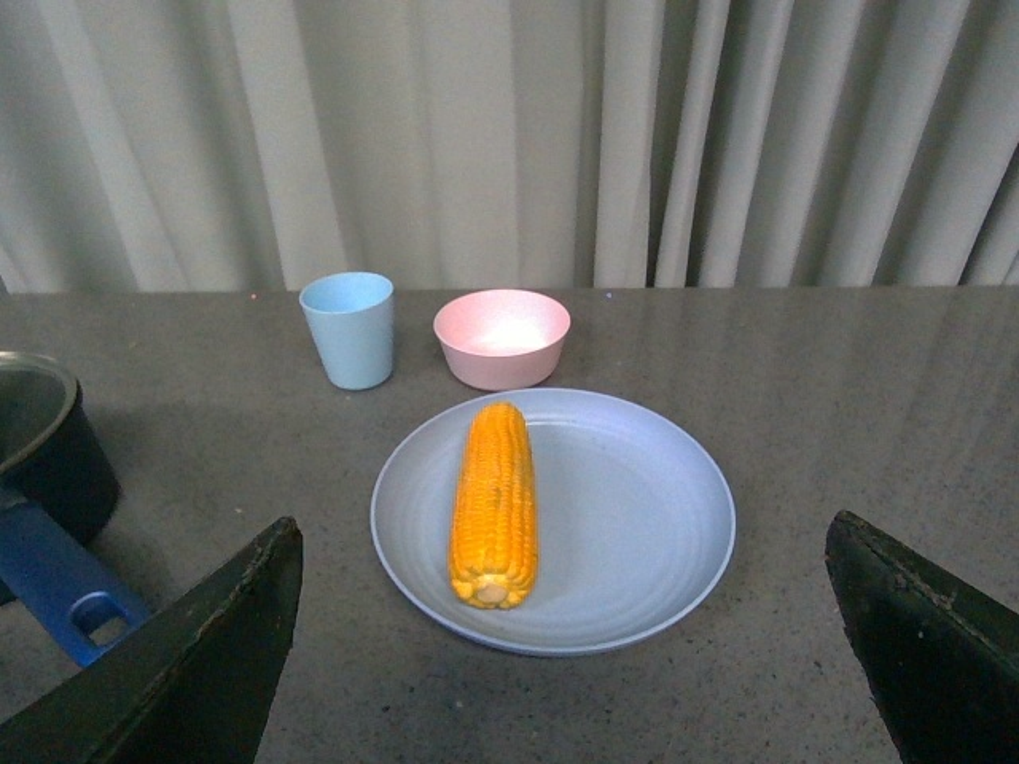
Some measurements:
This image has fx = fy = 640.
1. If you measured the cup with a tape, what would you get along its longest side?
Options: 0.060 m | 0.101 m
0.101 m
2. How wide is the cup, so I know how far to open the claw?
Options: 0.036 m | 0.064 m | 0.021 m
0.064 m
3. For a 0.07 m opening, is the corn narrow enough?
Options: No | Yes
Yes
